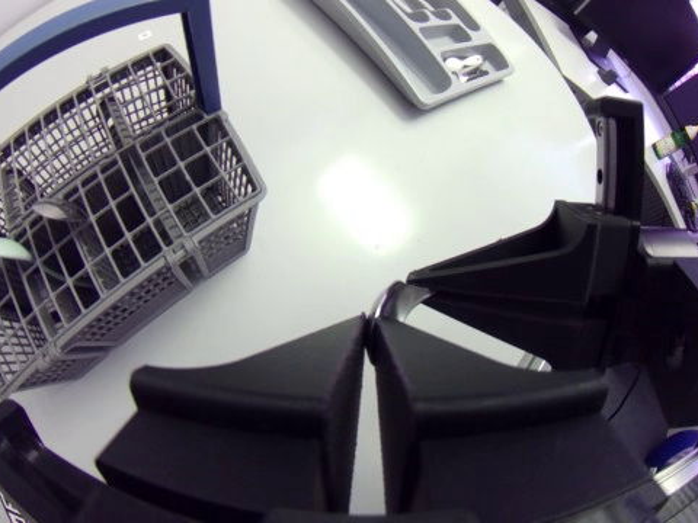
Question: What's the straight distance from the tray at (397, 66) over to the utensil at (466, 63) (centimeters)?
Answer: 18.2 cm

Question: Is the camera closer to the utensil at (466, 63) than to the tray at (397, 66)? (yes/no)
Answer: no

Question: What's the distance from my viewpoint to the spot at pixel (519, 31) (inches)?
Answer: Approximately 23.7 in.

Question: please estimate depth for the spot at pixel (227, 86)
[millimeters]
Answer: It's about 309 mm away.

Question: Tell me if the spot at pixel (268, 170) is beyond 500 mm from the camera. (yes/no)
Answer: no

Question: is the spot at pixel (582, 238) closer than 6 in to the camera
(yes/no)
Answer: yes

